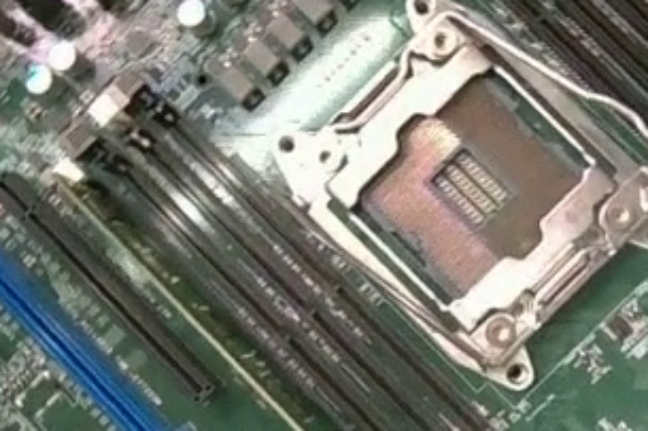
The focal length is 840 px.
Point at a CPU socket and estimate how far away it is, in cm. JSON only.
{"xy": [466, 181], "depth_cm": 24.1}
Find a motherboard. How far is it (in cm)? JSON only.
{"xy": [357, 223], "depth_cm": 23.9}
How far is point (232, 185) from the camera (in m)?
0.246
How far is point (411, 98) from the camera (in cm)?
23.8
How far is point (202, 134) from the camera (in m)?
0.248
